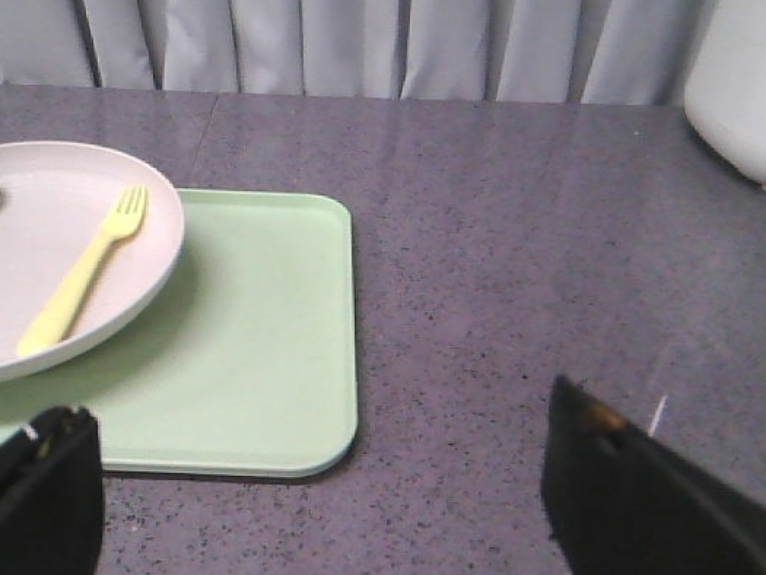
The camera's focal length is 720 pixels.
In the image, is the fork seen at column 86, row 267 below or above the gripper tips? Above
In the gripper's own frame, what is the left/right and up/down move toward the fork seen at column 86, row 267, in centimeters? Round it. 15 centimeters left / 11 centimeters down
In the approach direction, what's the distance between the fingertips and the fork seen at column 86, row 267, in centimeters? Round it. About 35 centimeters
